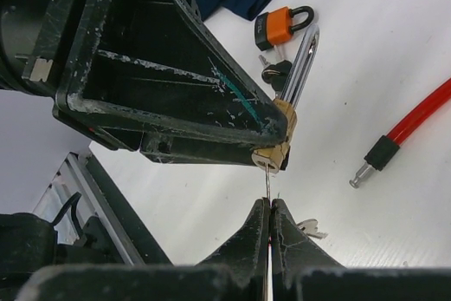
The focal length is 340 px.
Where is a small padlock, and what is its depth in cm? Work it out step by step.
Pixel: (273, 27)
Endpoints: (255, 35), (313, 15)
Apparent span = √((313 − 255)² + (35 − 15)²) = 61 px
True span ≈ 7.1 cm
Depth = focal length × true span ÷ apparent span = 340 × 7.1 ÷ 61 = 39.6 cm
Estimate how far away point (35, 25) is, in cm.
14.3
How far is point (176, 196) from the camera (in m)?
0.422
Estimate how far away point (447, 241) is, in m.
0.234
